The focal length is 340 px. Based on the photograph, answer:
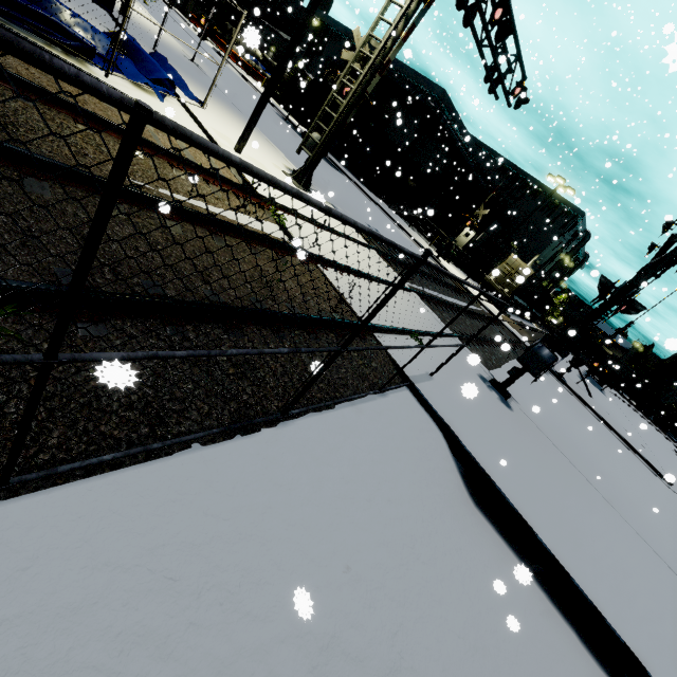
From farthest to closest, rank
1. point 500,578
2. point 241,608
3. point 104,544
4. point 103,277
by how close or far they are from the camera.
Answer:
1. point 500,578
2. point 103,277
3. point 241,608
4. point 104,544

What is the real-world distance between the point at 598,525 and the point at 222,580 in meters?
7.77

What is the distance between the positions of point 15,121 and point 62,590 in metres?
5.39

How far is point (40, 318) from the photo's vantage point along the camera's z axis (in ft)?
8.12

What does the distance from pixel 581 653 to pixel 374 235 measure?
236 inches

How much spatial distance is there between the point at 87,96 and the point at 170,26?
34.2 meters

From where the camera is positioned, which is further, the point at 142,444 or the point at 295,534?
the point at 295,534

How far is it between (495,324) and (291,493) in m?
21.6

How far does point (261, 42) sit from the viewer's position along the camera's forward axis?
60.4 metres

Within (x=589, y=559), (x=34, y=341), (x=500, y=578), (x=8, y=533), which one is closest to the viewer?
(x=8, y=533)

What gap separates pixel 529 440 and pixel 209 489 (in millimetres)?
7727

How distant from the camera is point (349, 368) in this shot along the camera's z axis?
16.6 feet

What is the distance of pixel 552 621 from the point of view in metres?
4.46

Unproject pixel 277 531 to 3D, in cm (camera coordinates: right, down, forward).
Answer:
(-47, 148, 260)

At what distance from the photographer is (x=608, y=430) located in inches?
796

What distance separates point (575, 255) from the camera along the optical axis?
7138 centimetres

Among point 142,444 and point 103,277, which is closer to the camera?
point 142,444

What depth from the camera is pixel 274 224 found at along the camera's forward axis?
7961 millimetres

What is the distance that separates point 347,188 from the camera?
25391 mm

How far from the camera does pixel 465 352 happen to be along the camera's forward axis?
10203 millimetres

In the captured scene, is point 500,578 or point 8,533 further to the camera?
point 500,578

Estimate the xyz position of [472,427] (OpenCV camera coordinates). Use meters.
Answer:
(2.46, 1.64, 6.22)

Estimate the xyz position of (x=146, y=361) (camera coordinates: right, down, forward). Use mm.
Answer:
(-1586, 188, 2797)
